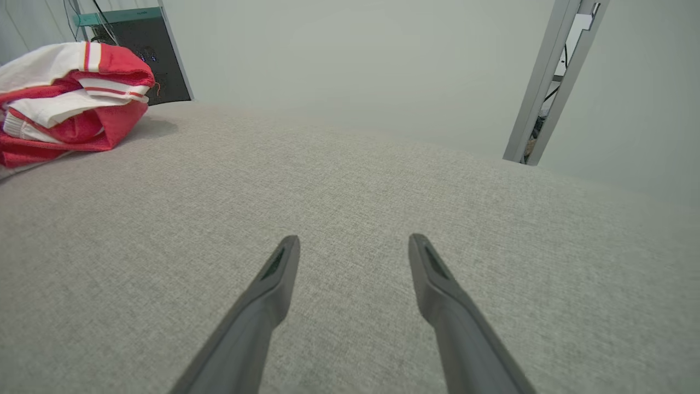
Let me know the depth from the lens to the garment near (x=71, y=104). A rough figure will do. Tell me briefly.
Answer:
Looks like 259mm.
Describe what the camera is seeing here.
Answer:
Two dark gripper fingers reach out over a wide, mostly empty surface with a grey, fabric-like texture. A crumpled piece of cloth lies off to the left. Behind the surface are pale panels, a metal frame and some dark equipment.
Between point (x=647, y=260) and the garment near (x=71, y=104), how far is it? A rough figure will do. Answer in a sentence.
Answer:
It's about 491mm.
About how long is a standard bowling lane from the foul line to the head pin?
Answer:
It is 60 feet, or about 18.3 metres, long.
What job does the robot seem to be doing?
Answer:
It may be about to handle or fold the cloth, though the gripper isn't holding anything yet.
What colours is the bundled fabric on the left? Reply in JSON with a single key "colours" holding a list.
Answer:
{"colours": ["red", "white"]}
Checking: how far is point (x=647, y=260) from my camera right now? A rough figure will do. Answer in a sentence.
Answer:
That's 155mm.
